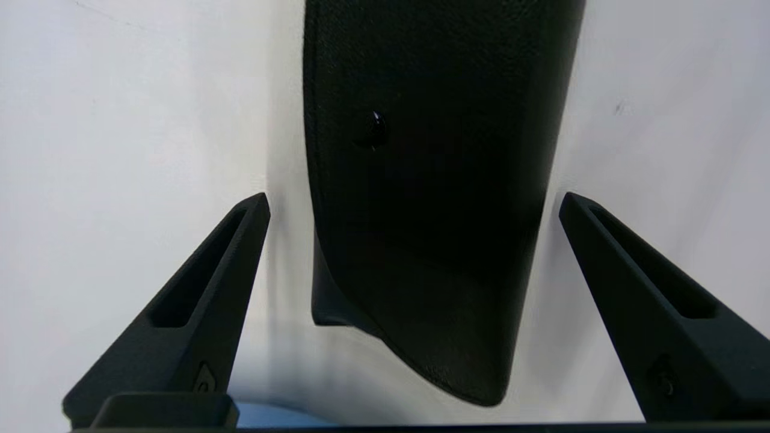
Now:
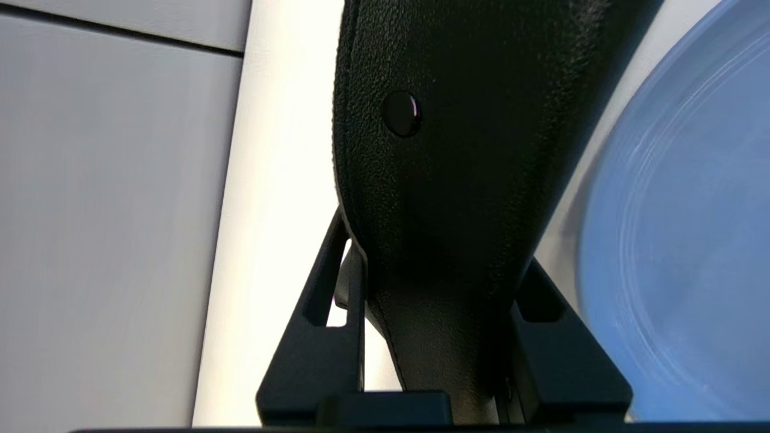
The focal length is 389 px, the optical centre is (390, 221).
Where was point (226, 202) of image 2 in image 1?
out of view
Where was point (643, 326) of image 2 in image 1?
out of view
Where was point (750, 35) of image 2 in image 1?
out of view
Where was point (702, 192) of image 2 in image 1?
out of view
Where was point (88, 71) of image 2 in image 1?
out of view
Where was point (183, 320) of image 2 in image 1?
out of view
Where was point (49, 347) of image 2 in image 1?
out of view
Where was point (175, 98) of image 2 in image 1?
out of view
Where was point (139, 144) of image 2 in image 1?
out of view
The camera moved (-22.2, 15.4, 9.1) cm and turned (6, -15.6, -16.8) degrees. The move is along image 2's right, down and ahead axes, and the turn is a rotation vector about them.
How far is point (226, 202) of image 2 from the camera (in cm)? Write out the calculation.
Match in image 1: out of view, so can't triangulate
Depth by eye ≈ 23.2 cm
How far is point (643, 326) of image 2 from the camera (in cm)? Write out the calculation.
Match in image 1: out of view, so can't triangulate
Depth by eye ≈ 14.8 cm
